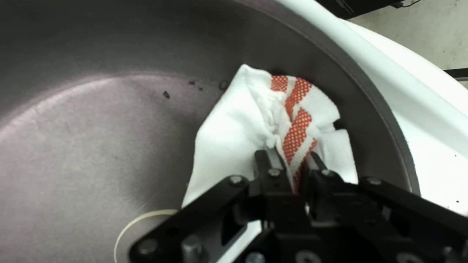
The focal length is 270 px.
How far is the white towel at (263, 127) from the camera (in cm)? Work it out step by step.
Physical size ≈ 8.6 cm
Endpoints: (195, 137), (338, 118)
Apparent size = √((338 − 195)² + (137 − 118)²) = 144 px
Distance from the camera = focal length × physical size ÷ apparent size = 270 × 8.6 ÷ 144 = 16.1 cm
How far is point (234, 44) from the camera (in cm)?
15.6
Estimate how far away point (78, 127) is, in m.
0.157
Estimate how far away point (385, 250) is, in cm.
7.6
